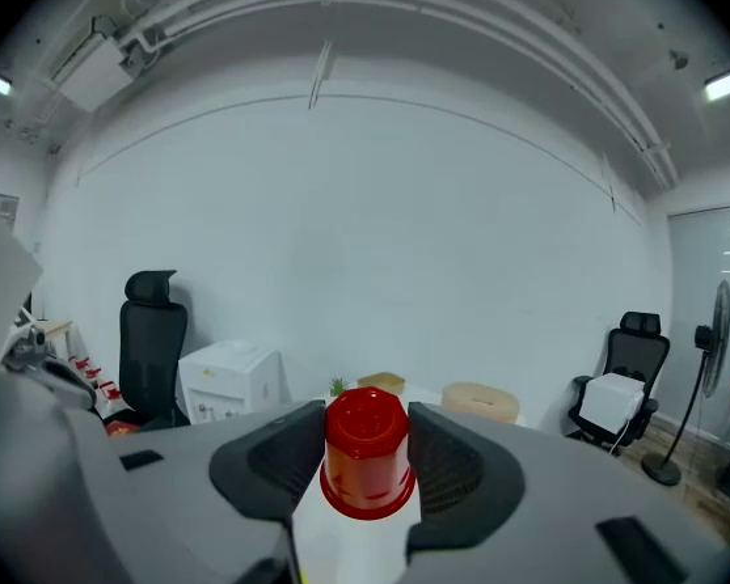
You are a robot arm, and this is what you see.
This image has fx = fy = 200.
From this vantage point, how far off is pixel (520, 380)? Report lengths in meters. 0.902 metres
hey which is further back, pixel (199, 203) or pixel (258, 398) pixel (199, 203)
So how far away from us is pixel (467, 266) in this picture? Report lengths in meters. 0.887 metres
